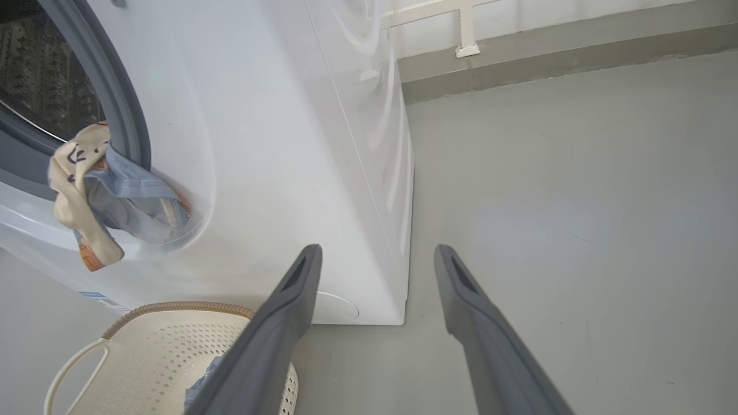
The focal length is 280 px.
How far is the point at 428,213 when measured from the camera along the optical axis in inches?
21.39

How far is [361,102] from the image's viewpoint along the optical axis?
0.904 ft

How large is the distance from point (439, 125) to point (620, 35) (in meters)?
0.53

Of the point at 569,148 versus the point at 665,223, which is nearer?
the point at 665,223

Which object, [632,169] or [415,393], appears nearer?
[415,393]

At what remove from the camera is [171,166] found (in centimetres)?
24.6

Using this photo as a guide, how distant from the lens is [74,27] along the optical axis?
165 millimetres

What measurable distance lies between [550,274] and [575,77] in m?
0.61

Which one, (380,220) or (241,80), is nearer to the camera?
(241,80)

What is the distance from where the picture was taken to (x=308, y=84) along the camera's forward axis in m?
0.17

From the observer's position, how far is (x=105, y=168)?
246mm

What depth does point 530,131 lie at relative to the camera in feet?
2.06

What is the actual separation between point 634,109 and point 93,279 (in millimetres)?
1054

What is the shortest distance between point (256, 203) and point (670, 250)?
20.85 inches

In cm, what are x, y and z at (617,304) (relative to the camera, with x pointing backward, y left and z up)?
(-35.0, -31.5, -12.4)

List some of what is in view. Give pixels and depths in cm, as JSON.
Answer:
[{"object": "white bracket", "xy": [467, 48], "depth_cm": 84.8}]

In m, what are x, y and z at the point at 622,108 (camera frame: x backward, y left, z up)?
(-0.598, -0.551, 0.211)

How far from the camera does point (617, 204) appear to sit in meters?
0.44
